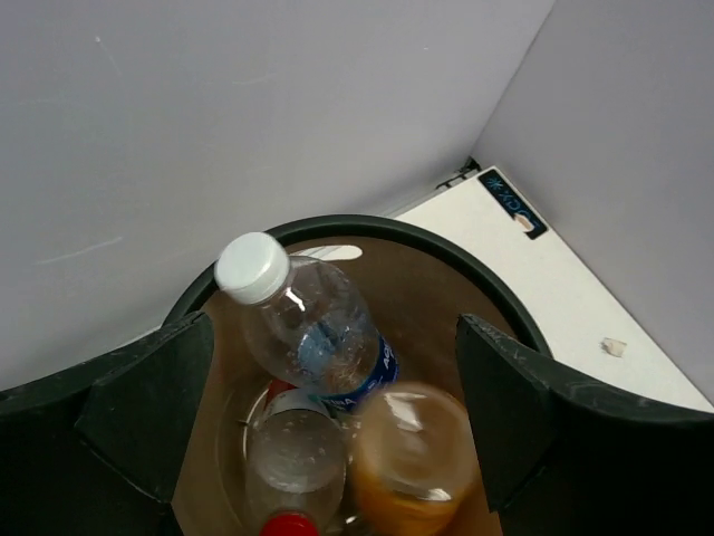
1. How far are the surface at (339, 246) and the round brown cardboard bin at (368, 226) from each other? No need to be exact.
21 millimeters
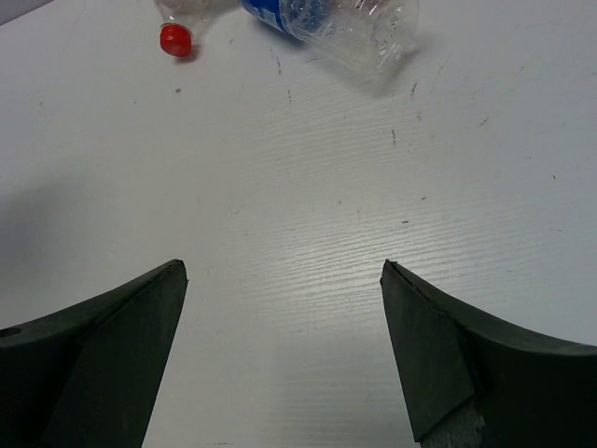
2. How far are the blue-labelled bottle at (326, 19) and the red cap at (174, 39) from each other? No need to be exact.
152 millimeters
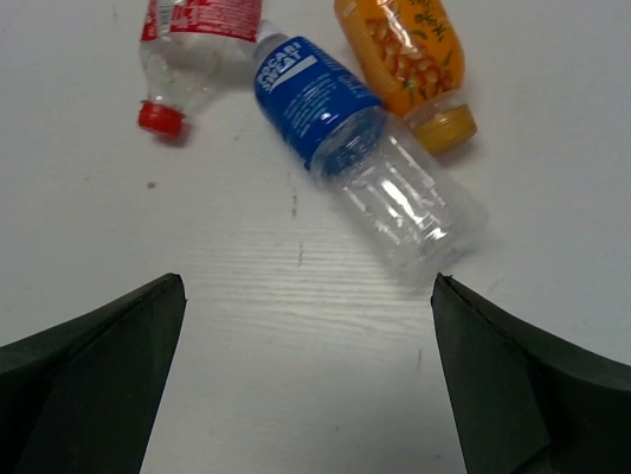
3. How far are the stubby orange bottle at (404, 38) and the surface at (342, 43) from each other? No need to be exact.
88 millimeters
